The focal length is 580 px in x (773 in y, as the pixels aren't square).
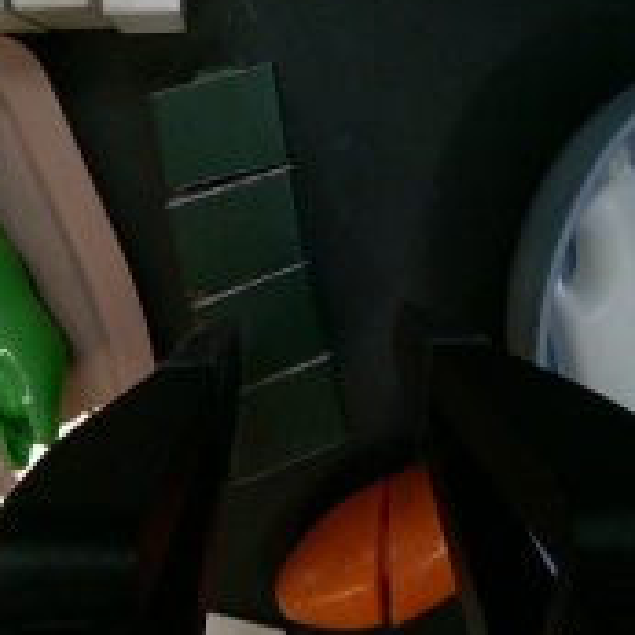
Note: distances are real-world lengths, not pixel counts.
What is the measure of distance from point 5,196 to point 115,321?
50mm

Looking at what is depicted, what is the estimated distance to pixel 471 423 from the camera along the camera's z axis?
0.102m

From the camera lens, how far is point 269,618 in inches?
9.19

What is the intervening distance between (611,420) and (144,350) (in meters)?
0.152

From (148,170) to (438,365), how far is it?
0.128 m

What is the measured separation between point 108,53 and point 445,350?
0.144 metres

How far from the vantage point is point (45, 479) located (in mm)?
78

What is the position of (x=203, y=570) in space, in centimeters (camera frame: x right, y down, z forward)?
(-2.1, 3.6, 11.0)

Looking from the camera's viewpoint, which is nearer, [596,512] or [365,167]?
[596,512]

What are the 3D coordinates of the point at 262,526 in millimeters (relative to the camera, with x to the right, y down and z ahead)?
(-22, 61, 227)

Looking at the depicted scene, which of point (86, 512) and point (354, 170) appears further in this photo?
point (354, 170)

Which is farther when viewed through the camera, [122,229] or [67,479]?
[122,229]

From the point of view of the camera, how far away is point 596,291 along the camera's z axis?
193 millimetres

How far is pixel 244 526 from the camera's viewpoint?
226 mm

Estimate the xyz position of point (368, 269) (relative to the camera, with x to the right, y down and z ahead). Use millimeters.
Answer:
(19, -14, 215)

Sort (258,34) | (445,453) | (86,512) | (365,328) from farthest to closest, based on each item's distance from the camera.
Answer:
(365,328), (258,34), (445,453), (86,512)

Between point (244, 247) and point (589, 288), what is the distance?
11.4cm

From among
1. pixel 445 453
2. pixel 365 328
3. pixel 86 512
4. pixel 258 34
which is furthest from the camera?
pixel 365 328

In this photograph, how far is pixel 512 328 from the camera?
0.184m

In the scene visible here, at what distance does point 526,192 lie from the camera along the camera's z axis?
0.216 metres

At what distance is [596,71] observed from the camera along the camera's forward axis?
21.1cm

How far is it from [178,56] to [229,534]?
13.5 centimetres

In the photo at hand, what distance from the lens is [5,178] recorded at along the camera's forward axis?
0.191m
